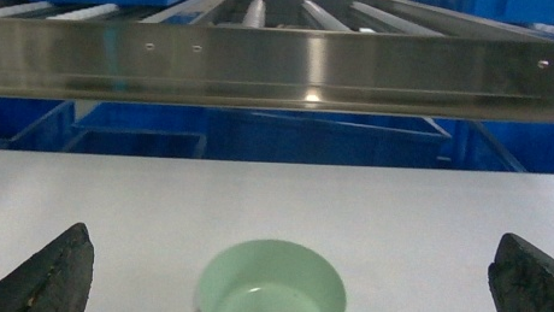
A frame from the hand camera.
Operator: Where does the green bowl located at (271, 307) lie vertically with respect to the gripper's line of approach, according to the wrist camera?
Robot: Go 270 mm down.
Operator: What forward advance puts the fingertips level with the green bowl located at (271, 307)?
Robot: Close to 215 mm.
